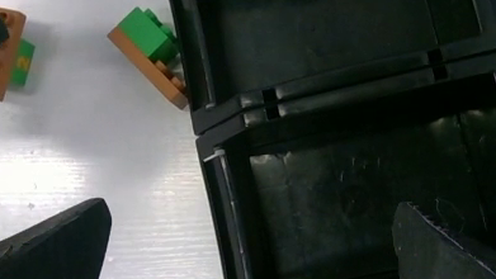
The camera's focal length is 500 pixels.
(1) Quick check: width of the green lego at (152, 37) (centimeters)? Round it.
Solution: 2
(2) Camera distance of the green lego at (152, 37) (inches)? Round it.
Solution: 13
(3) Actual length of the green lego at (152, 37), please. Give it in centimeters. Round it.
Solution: 4
